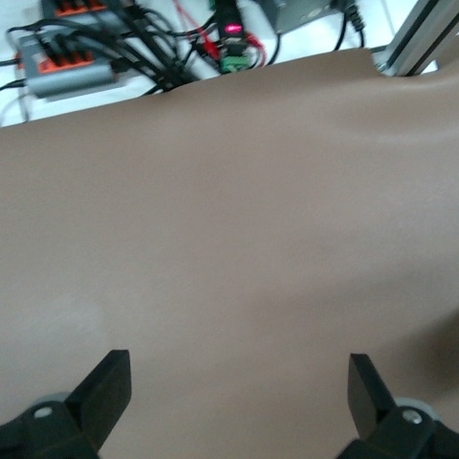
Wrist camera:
I need the approach-axis distance from the fingertips to the metal post at <424, 37>.
About 23.0 centimeters.
How far to the left or right of where the gripper is pointing is the metal post at <424, 37>?
17.3 centimeters right.
How much further along its pointing direction must the tool tip go to reach the level of the power strip at <73, 59>?
About 27.7 centimeters.
What is the up/down distance the TCP must travel in the tool frame to align with the power strip at <73, 59>?
23.8 centimeters up.
how much left or right till im lined up with the power strip at <73, 59>
20.7 centimeters left.
